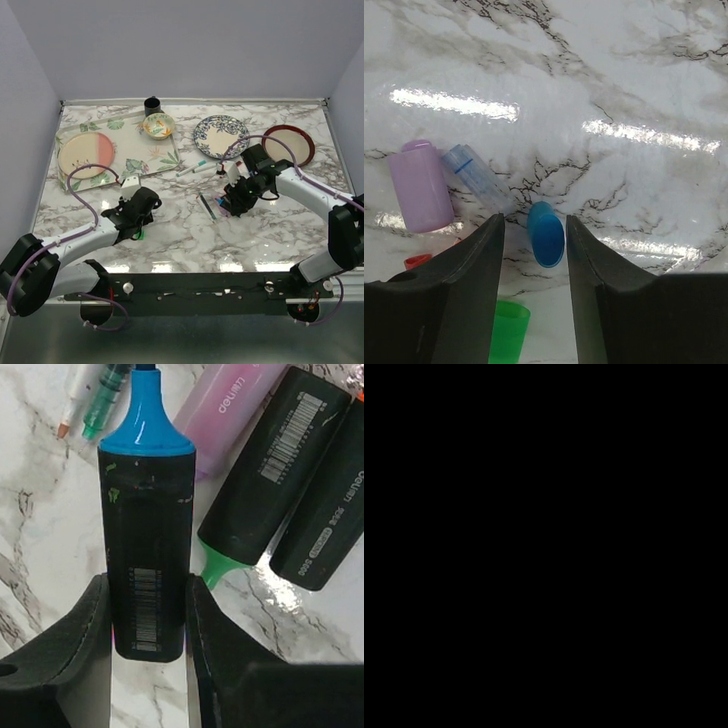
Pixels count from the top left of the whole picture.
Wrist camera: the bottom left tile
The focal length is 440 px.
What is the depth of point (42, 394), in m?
0.186
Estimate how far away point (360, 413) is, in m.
0.145
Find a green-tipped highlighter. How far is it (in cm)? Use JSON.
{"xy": [279, 470], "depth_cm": 15.9}
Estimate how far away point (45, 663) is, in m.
0.078
